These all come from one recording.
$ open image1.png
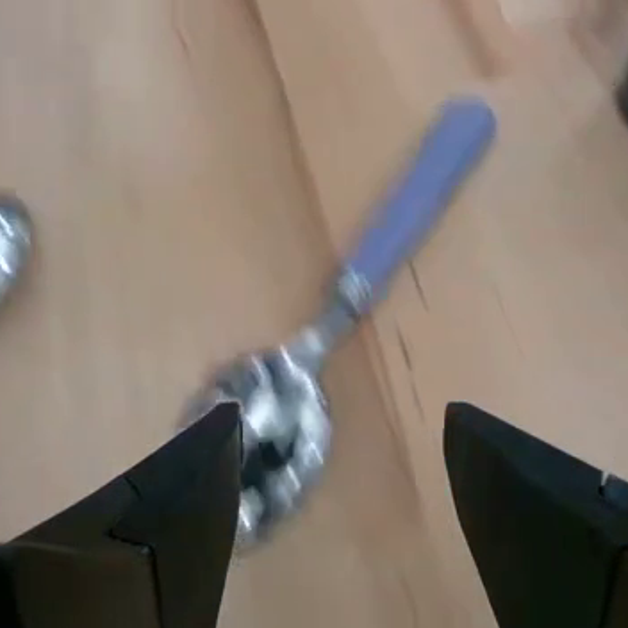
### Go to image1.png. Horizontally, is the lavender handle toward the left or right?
right

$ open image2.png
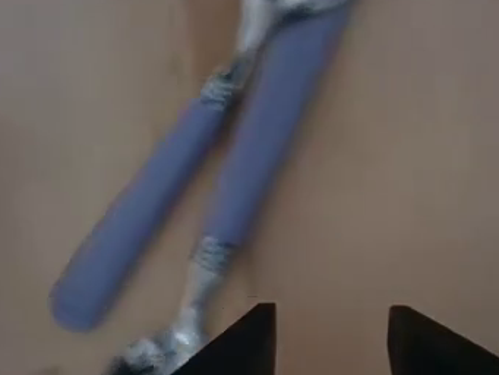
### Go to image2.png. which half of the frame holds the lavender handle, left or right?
left

